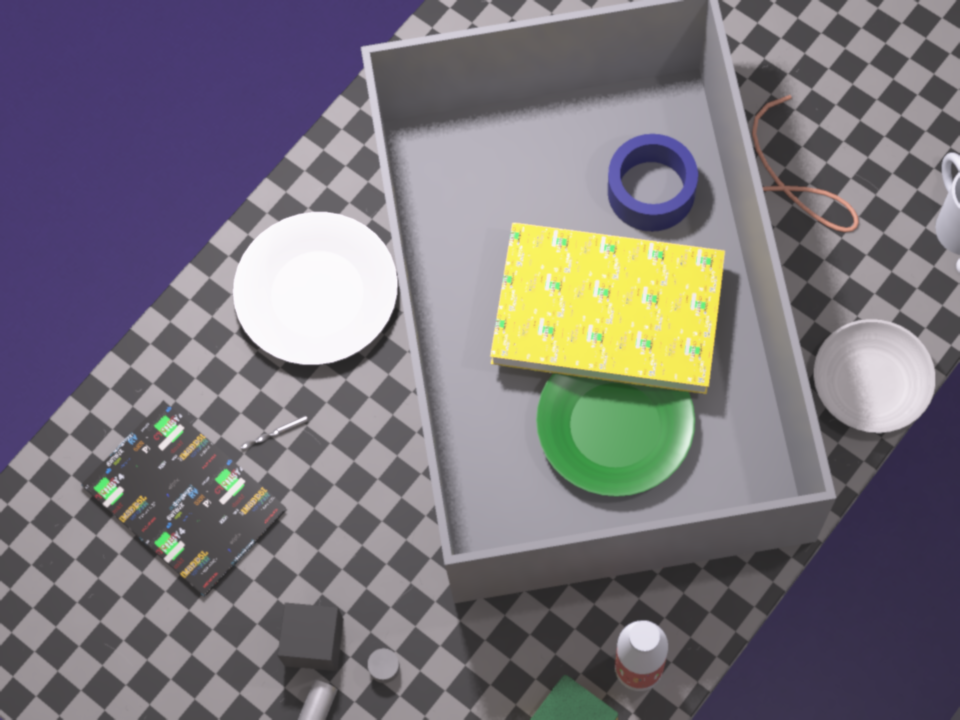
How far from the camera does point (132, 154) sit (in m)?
3.344

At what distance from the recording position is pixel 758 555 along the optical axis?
2.097 m

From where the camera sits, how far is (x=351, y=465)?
7.062ft

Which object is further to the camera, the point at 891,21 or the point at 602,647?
the point at 891,21

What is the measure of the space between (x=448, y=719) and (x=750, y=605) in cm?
34.7

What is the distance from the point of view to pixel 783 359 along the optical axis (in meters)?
2.062

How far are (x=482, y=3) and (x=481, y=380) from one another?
490mm

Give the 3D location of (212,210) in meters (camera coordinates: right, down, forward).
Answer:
(-0.458, -0.256, 3.300)

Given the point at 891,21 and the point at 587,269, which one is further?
the point at 891,21

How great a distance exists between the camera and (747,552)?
6.873 feet

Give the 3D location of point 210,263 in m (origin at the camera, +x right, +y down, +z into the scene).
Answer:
(-0.314, -0.113, 2.245)

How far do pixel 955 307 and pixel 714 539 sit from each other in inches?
16.55

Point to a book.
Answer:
(608,308)

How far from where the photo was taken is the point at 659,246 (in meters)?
2.178

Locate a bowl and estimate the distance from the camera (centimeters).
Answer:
(874, 375), 215.9 centimeters

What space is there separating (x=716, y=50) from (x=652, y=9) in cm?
8.5

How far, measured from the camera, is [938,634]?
9.822 ft

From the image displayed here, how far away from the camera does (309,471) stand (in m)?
2.152
